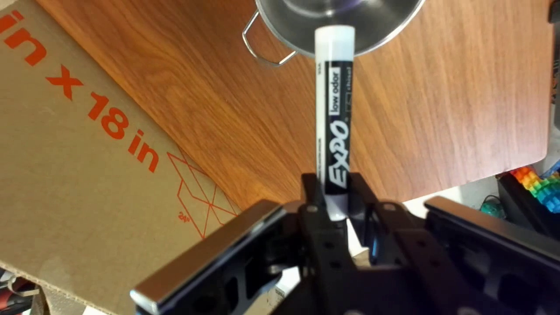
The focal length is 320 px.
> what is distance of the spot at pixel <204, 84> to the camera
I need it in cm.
Close to 28.6 cm.
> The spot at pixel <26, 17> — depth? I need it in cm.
About 23.1 cm.
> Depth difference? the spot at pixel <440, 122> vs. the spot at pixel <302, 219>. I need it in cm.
The spot at pixel <440, 122> is farther by 19.6 cm.
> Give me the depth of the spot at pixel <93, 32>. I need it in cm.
Somewhere near 25.5 cm.
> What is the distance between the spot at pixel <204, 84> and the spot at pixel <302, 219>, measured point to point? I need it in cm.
Straight line: 20.4 cm.
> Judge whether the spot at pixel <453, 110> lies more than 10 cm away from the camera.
yep
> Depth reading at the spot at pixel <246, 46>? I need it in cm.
Approximately 26.2 cm.
